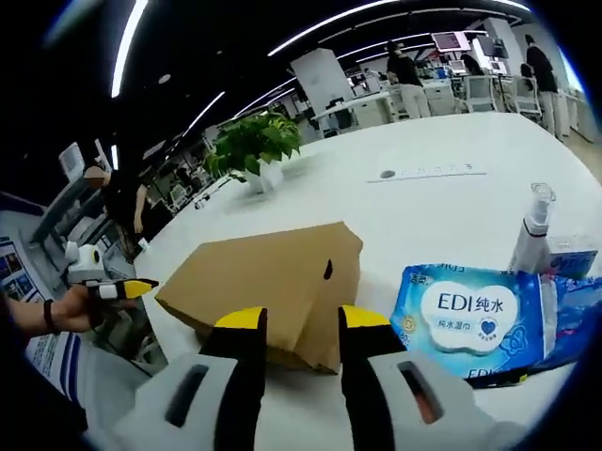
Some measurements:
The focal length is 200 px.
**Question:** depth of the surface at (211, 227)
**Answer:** 72.6 cm

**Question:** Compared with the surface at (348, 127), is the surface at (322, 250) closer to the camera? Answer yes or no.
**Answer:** Yes

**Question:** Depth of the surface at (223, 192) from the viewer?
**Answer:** 115.4 cm

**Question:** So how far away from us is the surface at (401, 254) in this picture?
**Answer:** 25.6 cm

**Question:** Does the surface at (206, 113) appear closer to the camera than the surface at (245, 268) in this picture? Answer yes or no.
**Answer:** No

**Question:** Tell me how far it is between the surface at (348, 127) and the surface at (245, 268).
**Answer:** 469.7 cm

